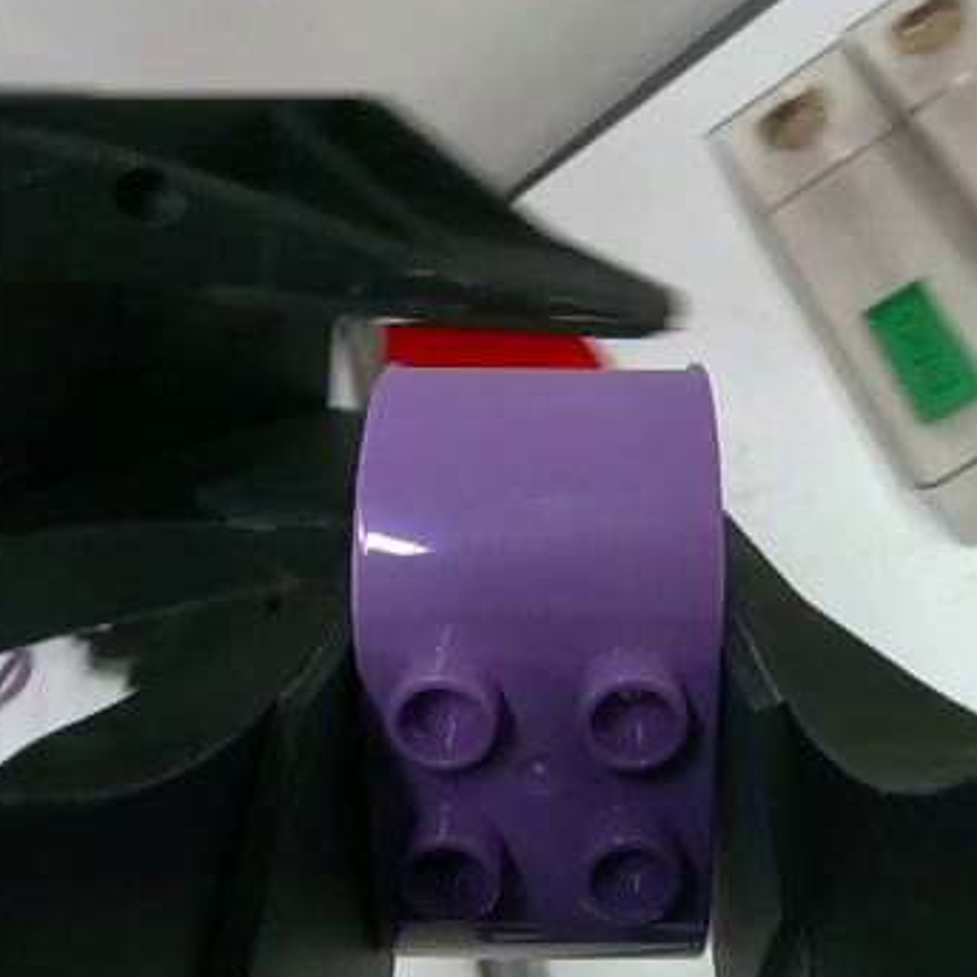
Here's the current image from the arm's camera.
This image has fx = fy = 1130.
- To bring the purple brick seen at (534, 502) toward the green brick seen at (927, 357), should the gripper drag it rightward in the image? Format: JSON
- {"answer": "yes"}
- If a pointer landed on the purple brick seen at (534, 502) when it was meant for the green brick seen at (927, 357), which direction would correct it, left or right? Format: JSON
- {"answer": "right"}
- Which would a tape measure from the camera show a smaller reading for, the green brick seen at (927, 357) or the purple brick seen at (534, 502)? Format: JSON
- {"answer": "the purple brick"}
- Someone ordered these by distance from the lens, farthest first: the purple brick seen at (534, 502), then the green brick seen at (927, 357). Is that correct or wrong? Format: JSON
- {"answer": "wrong"}
